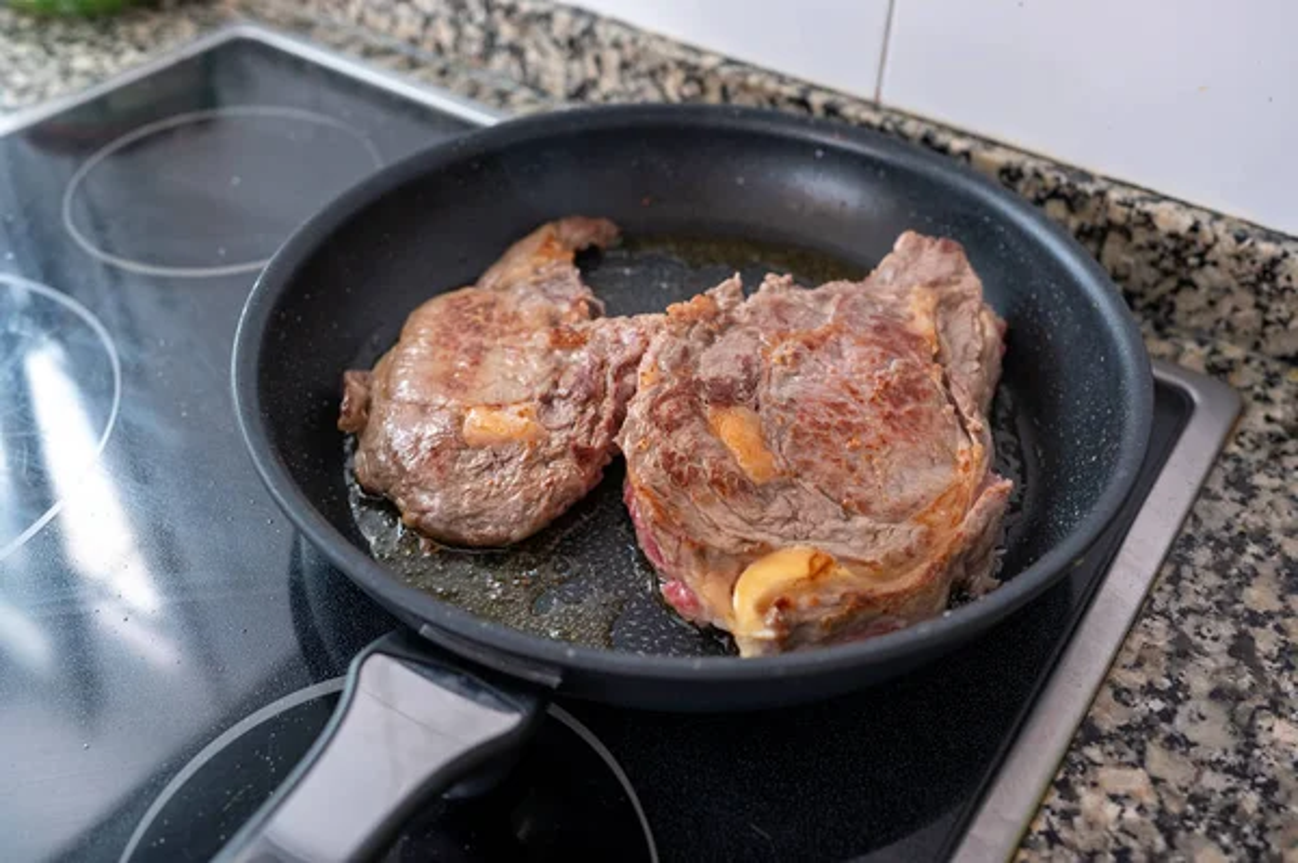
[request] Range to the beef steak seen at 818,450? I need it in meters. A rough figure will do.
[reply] Approximately 0.52 m.
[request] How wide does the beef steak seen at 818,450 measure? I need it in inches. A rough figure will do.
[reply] Looks like 5 in.
